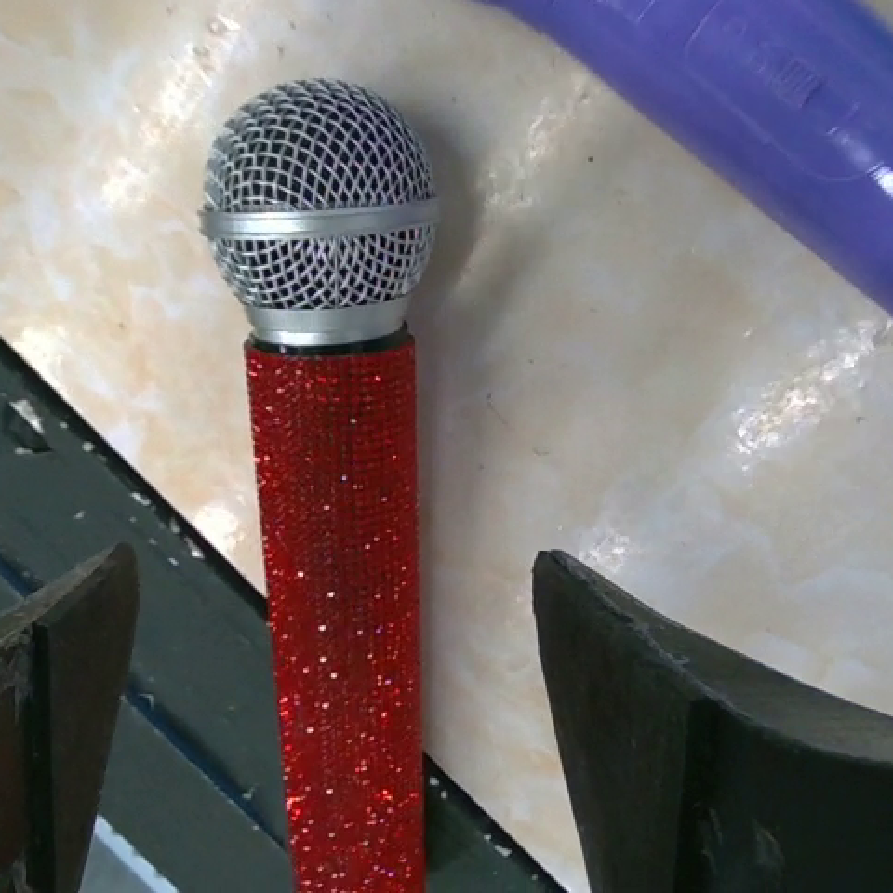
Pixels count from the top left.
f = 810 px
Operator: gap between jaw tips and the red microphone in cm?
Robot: 6.6 centimetres
